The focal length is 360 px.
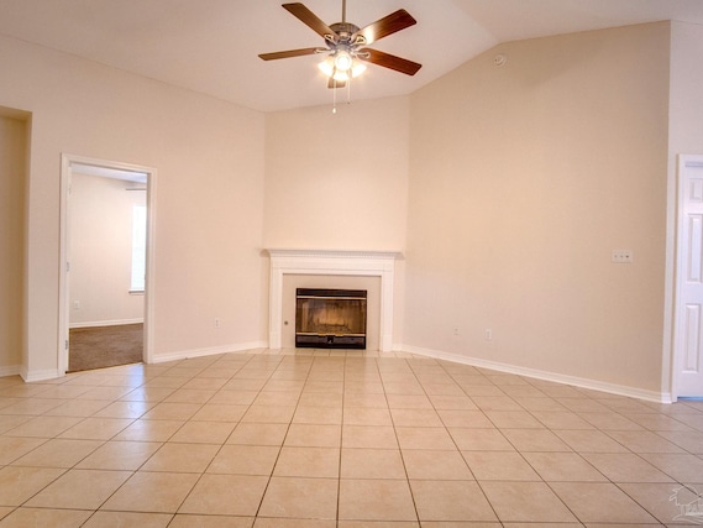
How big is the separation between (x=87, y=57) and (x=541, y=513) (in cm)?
511

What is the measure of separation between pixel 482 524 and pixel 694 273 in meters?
3.23

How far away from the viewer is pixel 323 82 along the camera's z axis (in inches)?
167

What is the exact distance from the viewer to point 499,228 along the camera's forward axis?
4.13 metres

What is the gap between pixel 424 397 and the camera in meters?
3.26

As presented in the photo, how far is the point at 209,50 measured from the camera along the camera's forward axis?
3549 mm

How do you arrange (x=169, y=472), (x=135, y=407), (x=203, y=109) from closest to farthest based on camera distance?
1. (x=169, y=472)
2. (x=135, y=407)
3. (x=203, y=109)

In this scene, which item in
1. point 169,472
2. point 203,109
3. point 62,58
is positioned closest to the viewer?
point 169,472

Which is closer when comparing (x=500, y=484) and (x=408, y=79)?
(x=500, y=484)

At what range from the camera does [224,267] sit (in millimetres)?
4604

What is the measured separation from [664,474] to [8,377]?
5300 millimetres

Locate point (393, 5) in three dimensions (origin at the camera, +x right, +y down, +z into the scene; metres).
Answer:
(0.36, -2.20, 3.11)

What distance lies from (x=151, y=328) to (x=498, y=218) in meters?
4.10

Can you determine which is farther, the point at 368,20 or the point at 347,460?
the point at 368,20

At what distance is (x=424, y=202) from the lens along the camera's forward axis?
471 centimetres

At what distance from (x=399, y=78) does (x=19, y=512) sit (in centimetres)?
479

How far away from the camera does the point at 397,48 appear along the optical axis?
3782mm

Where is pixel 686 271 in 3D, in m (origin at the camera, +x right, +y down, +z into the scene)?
(3.03, 0.07, 3.37)

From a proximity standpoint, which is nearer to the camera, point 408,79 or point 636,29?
point 636,29

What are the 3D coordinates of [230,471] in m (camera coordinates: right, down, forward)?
(-0.68, 1.16, 2.02)

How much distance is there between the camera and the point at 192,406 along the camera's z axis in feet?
9.56

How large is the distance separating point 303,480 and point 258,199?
3.72 metres

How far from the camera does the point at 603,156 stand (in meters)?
3.53
